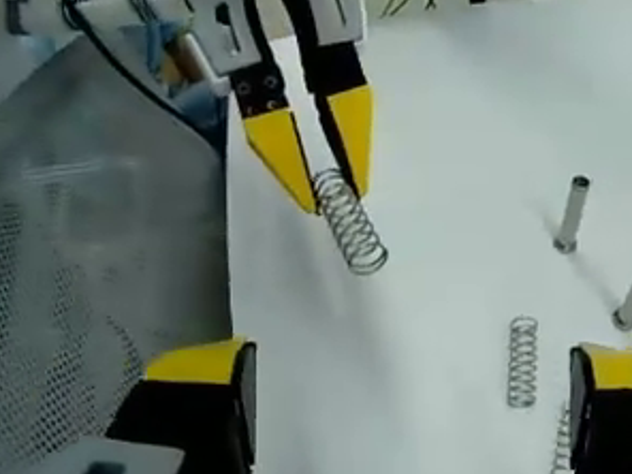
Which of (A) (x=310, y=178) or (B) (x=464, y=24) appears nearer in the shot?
(A) (x=310, y=178)

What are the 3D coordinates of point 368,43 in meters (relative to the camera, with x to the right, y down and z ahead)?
(0.064, -0.253, 0.554)

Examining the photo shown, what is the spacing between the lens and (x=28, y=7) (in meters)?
0.236

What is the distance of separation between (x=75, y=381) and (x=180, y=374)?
0.507 ft

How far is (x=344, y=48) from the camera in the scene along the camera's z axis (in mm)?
188

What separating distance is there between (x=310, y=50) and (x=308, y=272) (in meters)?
0.159

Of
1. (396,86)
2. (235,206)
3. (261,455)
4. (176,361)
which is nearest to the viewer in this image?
(176,361)

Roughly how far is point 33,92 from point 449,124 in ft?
1.160

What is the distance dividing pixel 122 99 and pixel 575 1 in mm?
688

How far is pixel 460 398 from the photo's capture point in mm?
228

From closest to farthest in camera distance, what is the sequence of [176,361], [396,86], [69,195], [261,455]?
[176,361] → [261,455] → [69,195] → [396,86]

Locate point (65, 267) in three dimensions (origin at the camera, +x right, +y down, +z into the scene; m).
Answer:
(-0.156, 0.025, 0.250)

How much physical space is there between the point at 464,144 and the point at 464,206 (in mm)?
78

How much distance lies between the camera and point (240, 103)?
0.185 m

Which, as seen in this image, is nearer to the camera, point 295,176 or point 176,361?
point 176,361

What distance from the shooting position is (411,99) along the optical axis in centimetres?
44.0

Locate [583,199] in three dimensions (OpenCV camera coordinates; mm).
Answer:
(162, -18, 241)

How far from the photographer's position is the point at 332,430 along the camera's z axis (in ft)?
0.760

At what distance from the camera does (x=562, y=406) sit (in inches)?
8.15

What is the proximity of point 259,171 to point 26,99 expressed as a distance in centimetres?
21.1

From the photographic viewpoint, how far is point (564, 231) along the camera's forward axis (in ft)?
0.874

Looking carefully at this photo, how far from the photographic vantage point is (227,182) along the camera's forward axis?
1.312 ft
